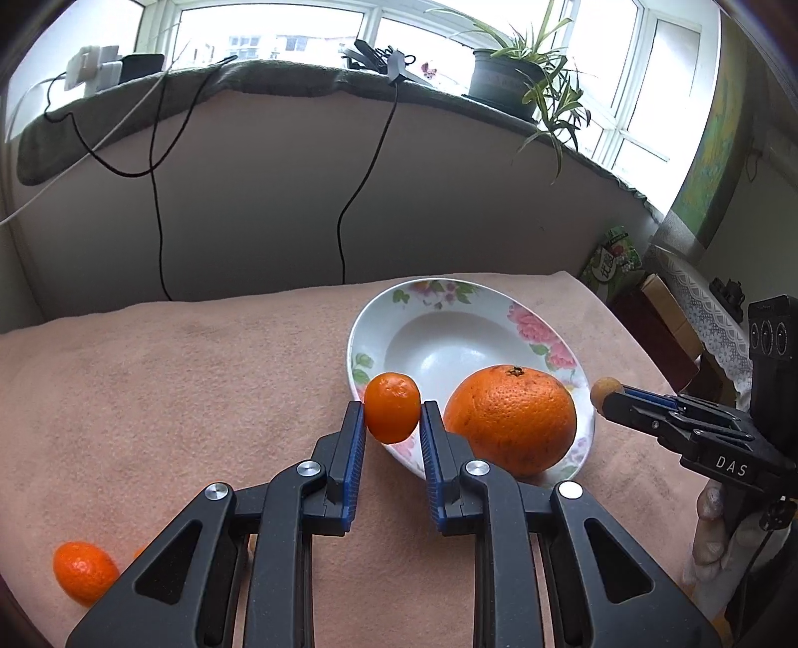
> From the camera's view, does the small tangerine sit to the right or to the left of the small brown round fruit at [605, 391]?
left
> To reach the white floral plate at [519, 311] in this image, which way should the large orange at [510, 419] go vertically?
up
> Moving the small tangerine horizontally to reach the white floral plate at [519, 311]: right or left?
right
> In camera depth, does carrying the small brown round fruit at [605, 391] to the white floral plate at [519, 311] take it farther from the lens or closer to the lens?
farther
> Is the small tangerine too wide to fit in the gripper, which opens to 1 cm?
Yes.
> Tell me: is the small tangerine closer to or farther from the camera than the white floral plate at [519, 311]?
closer
